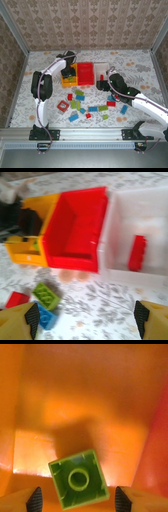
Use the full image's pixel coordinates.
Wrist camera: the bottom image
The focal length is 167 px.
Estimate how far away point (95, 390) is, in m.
0.11
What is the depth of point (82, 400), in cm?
11.5
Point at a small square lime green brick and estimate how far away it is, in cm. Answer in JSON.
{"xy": [79, 479], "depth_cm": 12.0}
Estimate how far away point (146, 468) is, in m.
0.12
